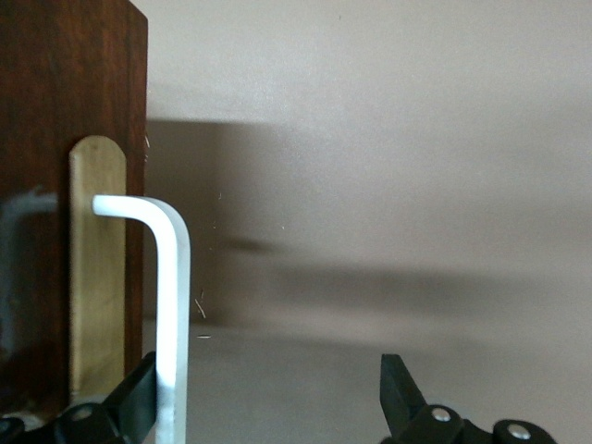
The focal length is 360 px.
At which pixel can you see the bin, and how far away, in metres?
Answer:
Not found.
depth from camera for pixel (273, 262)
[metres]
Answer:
0.284
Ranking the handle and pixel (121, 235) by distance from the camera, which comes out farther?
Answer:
pixel (121, 235)
